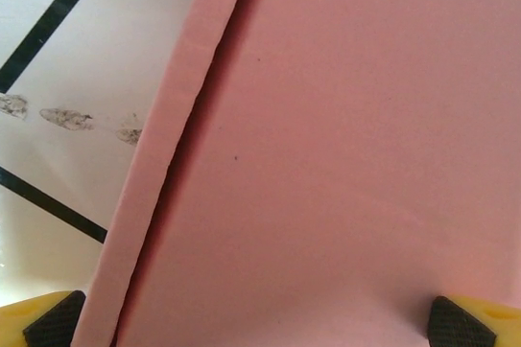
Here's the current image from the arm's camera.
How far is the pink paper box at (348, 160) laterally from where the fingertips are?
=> 2.3 cm to the right to line up with the pink paper box at (348, 160).
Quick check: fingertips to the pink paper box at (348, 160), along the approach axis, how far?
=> Looks like 2.2 cm.
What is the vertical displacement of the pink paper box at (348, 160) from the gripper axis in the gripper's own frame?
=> Estimate: 3.1 cm up.
